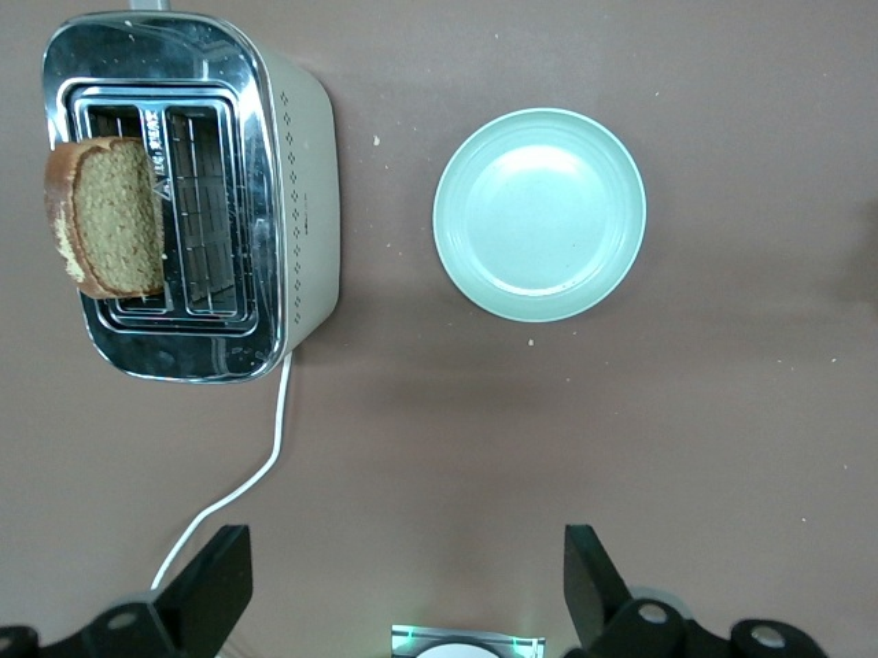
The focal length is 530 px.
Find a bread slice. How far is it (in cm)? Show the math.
Pixel: (102, 202)
Edges: (95, 139), (113, 296)
Apparent span = √((113 - 95)² + (296 - 139)²) = 158 px
Real span ≈ 9.8 cm
Distance = focal length · real span / apparent span = 530 · 9.8 / 158 = 32.9 cm
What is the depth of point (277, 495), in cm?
62.8
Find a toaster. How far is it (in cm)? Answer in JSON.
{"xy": [233, 124], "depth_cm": 33.8}
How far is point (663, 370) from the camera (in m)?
0.557
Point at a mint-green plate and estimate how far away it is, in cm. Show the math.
Pixel: (541, 204)
Edges: (539, 108), (539, 321)
Apparent span = 321 - 108 = 213 px
Real span ≈ 19.7 cm
Distance = focal length · real span / apparent span = 530 · 19.7 / 213 = 49.0 cm
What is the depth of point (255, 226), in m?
0.356
